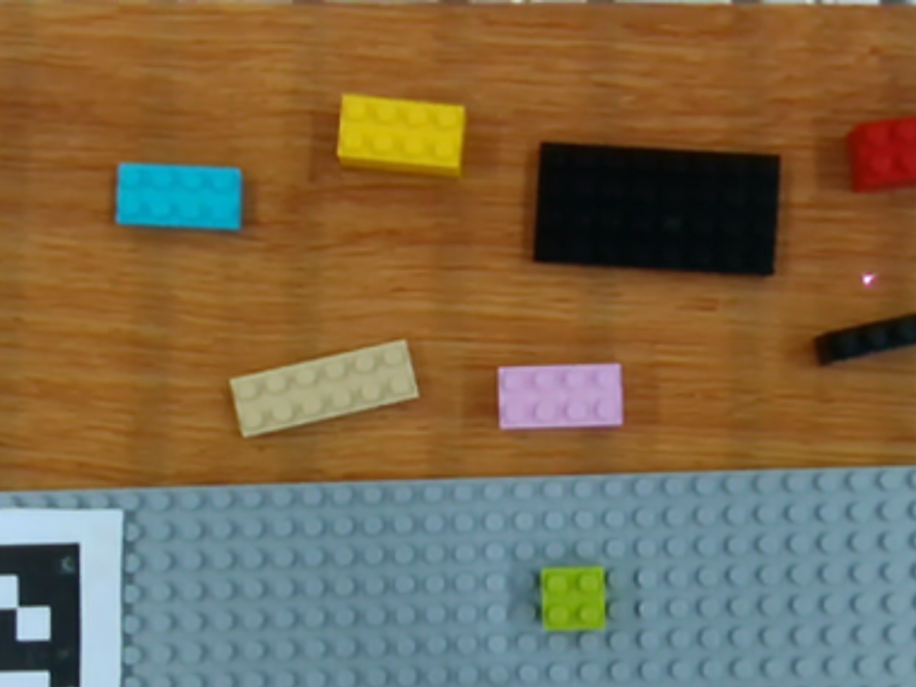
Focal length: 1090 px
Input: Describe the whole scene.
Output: Several toy building bricks in different colours lie spread out on a wooden surface, including blue, yellow, tan, pink, black and red ones. Along the bottom is a grey studded baseplate with a small lime green brick on it. Part of a black and white square marker shows in the lower left corner.
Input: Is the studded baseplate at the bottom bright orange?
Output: No, it's grey.
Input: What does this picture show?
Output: It shows colourful toy building bricks on a wooden surface beside a studded baseplate, seen from above.
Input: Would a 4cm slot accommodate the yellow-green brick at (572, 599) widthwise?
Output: yes
